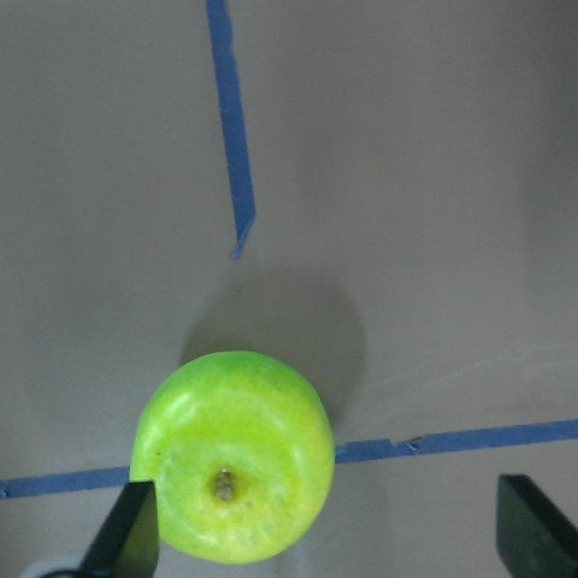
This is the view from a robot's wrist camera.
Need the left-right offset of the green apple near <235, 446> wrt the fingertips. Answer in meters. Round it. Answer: 0.03 m left
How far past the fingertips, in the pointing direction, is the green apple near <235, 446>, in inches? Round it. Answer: 2 in
